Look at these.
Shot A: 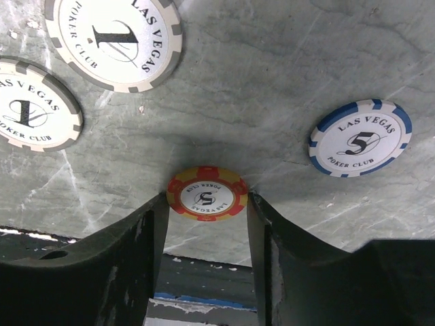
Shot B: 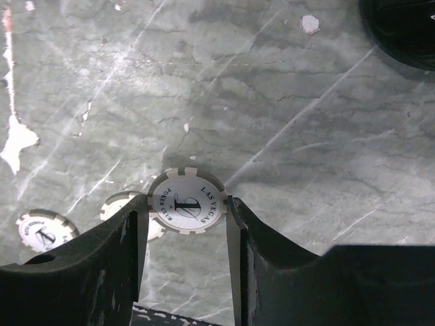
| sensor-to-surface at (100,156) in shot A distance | 129 mm. |
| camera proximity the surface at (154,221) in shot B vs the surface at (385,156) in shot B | The surface at (385,156) in shot B. |
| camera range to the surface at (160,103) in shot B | 142 mm. |
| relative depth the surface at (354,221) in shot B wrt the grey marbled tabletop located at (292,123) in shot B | 34 mm. |
